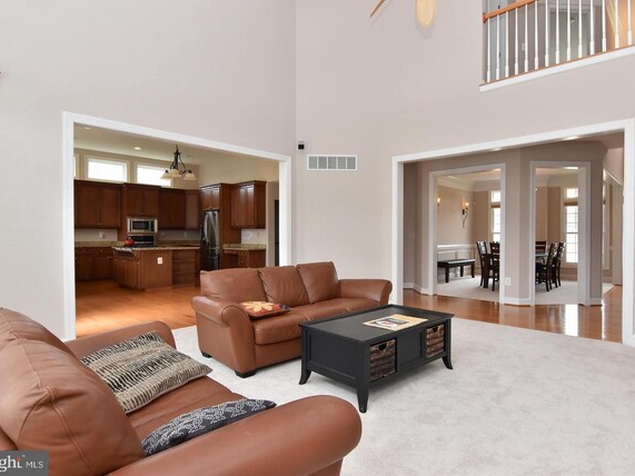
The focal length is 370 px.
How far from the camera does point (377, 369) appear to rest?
2.61 meters

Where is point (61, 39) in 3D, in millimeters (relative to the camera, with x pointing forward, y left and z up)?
(3797, 2543, 1977)

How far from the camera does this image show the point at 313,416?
1.12 m

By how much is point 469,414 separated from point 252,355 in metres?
1.66

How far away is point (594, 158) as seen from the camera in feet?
19.9

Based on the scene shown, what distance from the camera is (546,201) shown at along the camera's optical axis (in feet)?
33.4

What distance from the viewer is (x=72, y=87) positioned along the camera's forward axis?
3.87 meters

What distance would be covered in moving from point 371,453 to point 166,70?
4.57 meters

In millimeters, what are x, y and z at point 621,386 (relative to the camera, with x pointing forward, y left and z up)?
(2837, -2347, -1147)

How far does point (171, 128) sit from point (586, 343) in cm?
533

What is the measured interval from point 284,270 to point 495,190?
30.6ft

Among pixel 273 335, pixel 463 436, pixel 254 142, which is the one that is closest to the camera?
pixel 463 436

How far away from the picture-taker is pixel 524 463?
6.22 feet

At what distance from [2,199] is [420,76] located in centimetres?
537

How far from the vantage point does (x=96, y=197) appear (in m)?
9.04

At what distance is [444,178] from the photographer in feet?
33.9

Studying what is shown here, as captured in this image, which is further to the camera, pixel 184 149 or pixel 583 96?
pixel 184 149

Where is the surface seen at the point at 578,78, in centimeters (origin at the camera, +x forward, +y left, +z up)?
(425, -302, 184)

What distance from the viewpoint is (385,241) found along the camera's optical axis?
6063 millimetres

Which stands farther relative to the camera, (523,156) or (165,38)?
(523,156)

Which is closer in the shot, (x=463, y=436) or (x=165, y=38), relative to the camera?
(x=463, y=436)

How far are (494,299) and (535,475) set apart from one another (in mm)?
5277

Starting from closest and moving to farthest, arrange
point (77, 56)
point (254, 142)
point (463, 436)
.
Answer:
1. point (463, 436)
2. point (77, 56)
3. point (254, 142)
